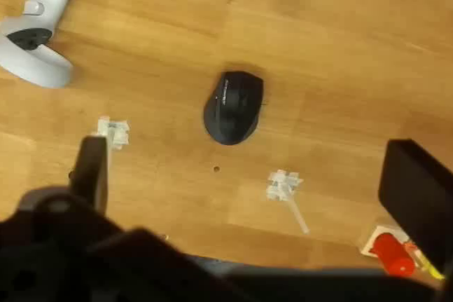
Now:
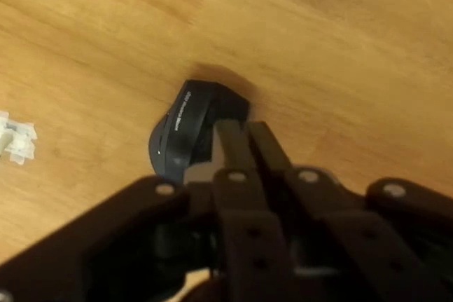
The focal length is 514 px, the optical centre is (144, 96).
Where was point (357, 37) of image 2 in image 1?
[317, 29]
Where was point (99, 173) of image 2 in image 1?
[172, 144]
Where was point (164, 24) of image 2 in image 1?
[204, 42]
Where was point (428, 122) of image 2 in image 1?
[365, 70]
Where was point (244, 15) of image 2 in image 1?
[250, 28]
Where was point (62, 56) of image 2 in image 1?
[142, 73]
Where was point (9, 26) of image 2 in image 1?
[106, 61]
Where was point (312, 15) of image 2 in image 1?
[290, 21]
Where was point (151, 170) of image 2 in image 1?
[206, 134]
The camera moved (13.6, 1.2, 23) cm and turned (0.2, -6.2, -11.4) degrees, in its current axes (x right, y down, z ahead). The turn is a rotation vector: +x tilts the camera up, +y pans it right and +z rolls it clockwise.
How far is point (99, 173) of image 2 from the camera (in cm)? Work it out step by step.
Match in image 1: (172, 144)
Lens distortion: small
With the camera's turn undone = (172, 144) rotated by (-0.2, 6.2, 11.4) degrees = (218, 157)
Shift in x = 218 - 99 = 119 px
Pixels from centre = 218 - 144 = 74 px
Depth = (focal length * move right - pixels from centre * move ahead) / shift = (514 * 13.6 - 74 * 23) / 119 = (6990.4 - 1702) / 119 = 5288.4 / 119 = 44.4 cm
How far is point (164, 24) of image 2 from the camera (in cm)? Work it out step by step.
Match in image 1: (204, 42)
Lens distortion: small
With the camera's turn undone = (204, 42) rotated by (-0.2, 6.2, 11.4) degrees = (271, 62)
Shift in x = 271 - 164 = 107 px
Pixels from centre = 271 - 144 = 127 px
Depth = (focal length * move right - pixels from centre * move ahead) / shift = (514 * 13.6 - 127 * 23) / 107 = (6990.4 - 2921) / 107 = 4069.4 / 107 = 38.0 cm
